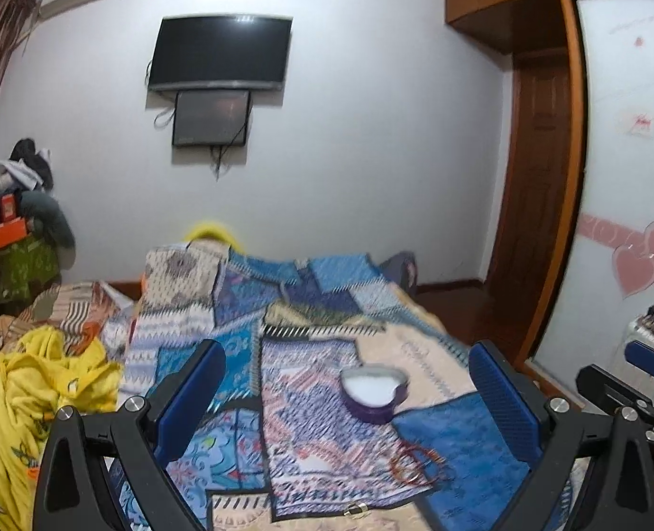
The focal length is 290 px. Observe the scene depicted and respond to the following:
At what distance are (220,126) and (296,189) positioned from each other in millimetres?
546

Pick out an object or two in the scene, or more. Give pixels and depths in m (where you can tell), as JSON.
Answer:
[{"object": "purple heart-shaped box", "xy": [375, 394], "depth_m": 0.367}, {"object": "small gold ring", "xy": [356, 509]}, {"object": "television", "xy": [220, 51], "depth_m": 1.108}, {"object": "patchwork bedspread", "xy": [298, 333], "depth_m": 0.508}, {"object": "cluttered stand", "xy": [9, 238]}]

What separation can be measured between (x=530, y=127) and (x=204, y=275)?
2.218 m

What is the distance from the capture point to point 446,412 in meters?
0.333

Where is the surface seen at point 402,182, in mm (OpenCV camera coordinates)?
(474, -522, 1741)

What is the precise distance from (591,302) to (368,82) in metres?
1.623

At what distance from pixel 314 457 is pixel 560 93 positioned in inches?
89.93

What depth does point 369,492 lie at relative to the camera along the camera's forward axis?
227 millimetres

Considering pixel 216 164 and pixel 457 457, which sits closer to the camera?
pixel 457 457

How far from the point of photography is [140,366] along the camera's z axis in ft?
1.616

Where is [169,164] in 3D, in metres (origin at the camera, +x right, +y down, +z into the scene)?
(-0.842, -0.524, 1.311)

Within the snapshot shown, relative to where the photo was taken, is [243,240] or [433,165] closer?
[243,240]

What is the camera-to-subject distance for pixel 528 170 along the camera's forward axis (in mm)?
1641

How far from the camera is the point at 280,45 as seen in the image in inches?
46.71

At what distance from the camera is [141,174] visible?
127.7 centimetres

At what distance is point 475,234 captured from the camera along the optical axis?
2086 millimetres

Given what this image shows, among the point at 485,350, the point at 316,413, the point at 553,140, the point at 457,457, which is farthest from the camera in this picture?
the point at 553,140

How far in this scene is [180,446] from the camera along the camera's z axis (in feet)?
0.235
